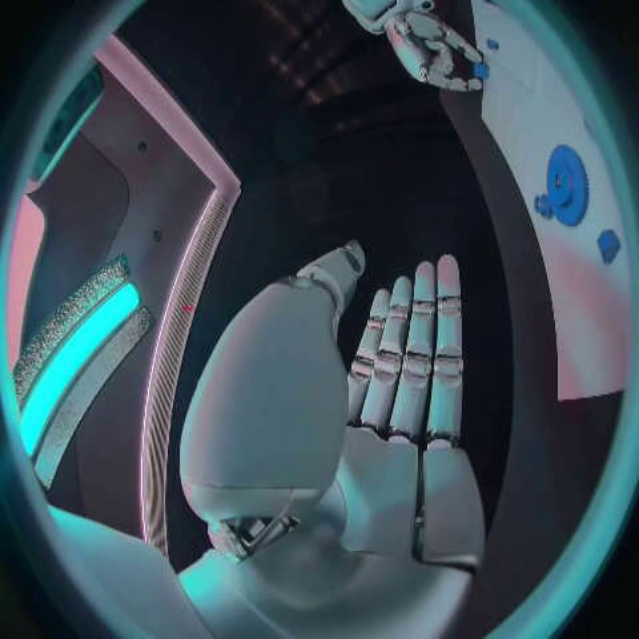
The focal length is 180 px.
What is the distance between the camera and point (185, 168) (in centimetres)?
106.5

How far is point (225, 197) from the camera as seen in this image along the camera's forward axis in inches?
55.70

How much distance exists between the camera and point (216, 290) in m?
1.19

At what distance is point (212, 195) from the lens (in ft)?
4.33

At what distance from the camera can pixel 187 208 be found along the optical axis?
1.15 m

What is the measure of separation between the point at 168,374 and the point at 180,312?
1.352 feet

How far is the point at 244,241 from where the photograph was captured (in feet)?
3.90

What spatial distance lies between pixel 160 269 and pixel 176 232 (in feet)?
0.90

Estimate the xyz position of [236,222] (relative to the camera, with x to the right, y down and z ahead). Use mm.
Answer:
(-720, -659, 1352)

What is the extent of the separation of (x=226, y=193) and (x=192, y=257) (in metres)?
0.60

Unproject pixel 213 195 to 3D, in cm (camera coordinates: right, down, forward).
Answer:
(-97.6, -90.9, 132.1)

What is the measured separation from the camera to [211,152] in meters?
1.20

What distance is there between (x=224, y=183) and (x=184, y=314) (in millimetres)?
1031

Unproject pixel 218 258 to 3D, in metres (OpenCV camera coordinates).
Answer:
(-0.836, -0.401, 1.310)

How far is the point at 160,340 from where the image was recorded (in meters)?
1.05

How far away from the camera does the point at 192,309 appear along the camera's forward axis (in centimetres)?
126.7
